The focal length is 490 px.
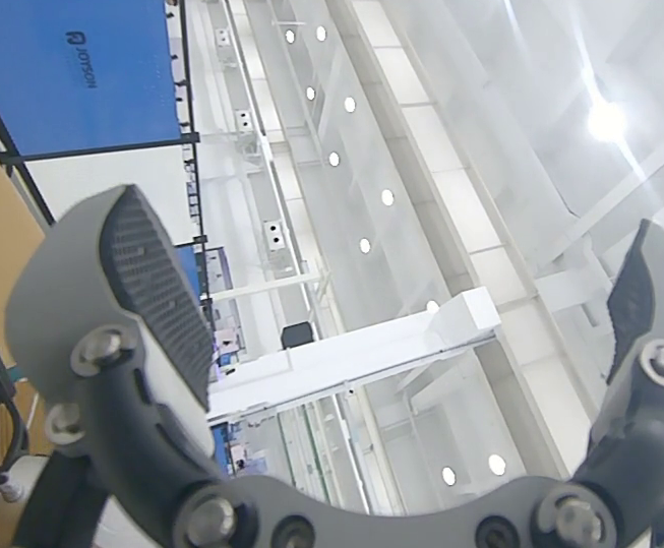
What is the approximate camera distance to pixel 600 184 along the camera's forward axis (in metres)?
6.372

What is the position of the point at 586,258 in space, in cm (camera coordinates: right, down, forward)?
(391.9, -19.6, 714.2)

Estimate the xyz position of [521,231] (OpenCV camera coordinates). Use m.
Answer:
(3.243, -0.705, 8.040)

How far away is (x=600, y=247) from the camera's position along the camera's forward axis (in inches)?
267.54

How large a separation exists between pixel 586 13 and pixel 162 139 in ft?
19.001

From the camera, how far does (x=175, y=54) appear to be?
8.567ft

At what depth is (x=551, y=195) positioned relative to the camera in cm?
718.8

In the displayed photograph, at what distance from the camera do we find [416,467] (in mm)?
9968

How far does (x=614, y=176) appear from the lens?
6.111 m

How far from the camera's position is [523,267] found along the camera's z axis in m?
8.035

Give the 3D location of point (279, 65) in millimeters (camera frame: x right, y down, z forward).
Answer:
(-1379, -5279, 11976)

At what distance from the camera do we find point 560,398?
759.0cm

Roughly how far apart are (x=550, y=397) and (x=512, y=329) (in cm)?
115.4

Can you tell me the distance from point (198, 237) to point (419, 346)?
4.955m

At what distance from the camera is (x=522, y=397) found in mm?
8071

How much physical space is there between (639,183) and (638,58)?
1586 millimetres

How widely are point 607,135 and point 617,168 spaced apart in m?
0.468
